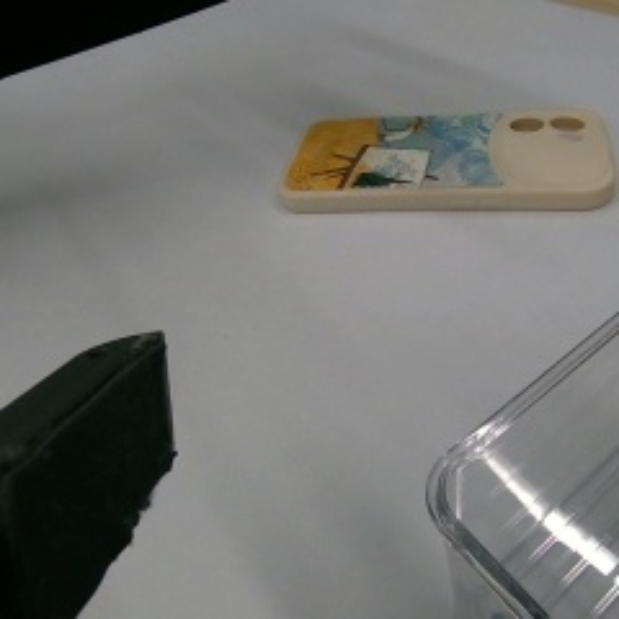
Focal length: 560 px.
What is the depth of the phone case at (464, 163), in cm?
28.4
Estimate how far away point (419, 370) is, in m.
0.21
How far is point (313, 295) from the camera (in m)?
0.25
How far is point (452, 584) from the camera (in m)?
0.16
